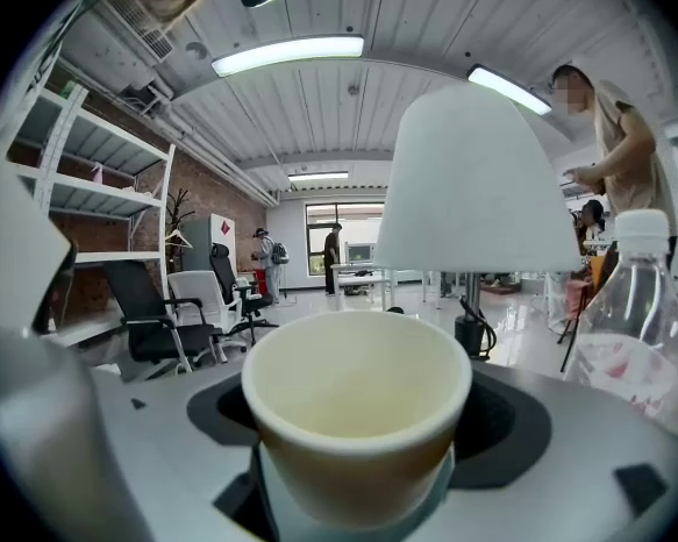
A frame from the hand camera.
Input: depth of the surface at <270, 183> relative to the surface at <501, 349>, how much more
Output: 2.9 m
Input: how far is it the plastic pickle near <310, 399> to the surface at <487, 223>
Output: no plastic pickle in this image
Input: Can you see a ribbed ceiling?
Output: yes
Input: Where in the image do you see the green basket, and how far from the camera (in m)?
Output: green basket not found
